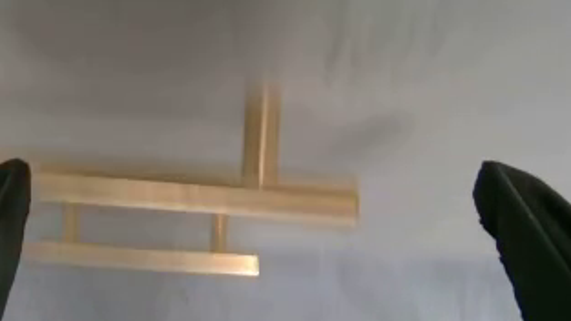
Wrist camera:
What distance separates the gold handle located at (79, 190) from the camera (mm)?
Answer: approx. 176 millimeters
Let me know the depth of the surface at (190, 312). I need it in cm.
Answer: approx. 55.6 centimeters
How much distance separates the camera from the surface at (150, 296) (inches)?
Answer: approx. 21.8 inches
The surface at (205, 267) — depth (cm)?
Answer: approx. 38.7 centimeters
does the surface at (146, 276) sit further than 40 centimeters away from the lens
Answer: yes
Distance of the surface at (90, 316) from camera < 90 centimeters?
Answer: yes
